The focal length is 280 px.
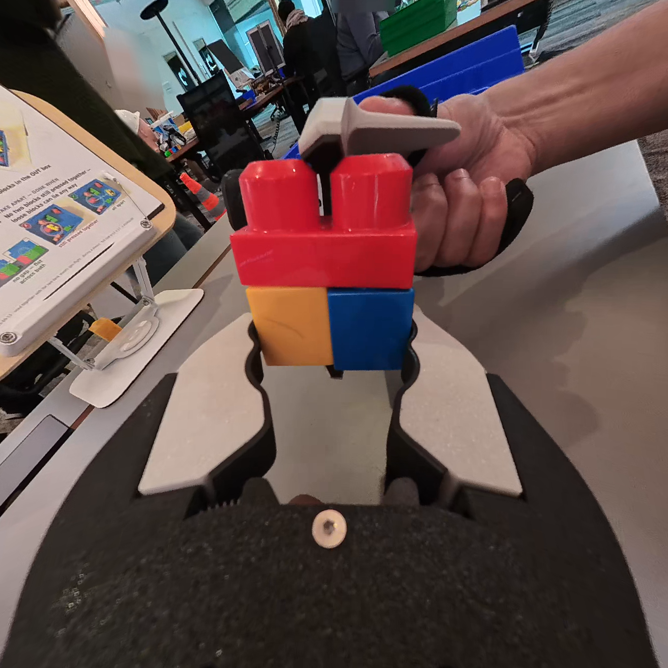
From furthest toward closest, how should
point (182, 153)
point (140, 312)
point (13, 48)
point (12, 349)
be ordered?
point (182, 153) → point (13, 48) → point (140, 312) → point (12, 349)

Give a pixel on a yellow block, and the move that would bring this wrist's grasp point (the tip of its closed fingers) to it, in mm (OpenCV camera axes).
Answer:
(291, 327), offset (-16, 7, -32)

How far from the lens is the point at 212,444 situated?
0.068m

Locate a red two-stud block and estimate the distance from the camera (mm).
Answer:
(325, 258), 93 mm

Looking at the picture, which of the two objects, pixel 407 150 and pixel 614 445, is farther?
pixel 614 445

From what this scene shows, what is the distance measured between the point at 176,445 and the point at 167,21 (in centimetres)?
794.5

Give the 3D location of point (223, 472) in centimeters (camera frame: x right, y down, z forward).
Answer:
(-2.5, 3.1, 6.3)

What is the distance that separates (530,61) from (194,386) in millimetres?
3793

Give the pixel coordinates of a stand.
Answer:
(72, 224)

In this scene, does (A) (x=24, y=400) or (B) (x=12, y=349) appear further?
(A) (x=24, y=400)

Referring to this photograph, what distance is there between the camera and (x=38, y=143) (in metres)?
0.345

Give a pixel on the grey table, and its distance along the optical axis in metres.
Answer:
(560, 361), 0.186 metres

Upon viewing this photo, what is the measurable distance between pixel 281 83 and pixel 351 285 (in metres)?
3.798

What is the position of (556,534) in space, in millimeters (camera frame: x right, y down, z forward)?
(41, 37, 52)

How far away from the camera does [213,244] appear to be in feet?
2.051

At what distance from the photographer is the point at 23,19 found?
789mm

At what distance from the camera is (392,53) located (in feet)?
4.319

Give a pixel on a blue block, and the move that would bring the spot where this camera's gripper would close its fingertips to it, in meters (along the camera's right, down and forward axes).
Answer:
[368, 328], offset (0.015, 0.008, -0.035)

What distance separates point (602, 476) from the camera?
0.144 metres

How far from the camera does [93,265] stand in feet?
1.067

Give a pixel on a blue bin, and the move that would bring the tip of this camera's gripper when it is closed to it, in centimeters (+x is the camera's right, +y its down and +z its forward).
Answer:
(452, 72), offset (17.6, -37.9, 27.3)

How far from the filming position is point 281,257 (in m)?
0.094

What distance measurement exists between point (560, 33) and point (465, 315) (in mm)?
4202
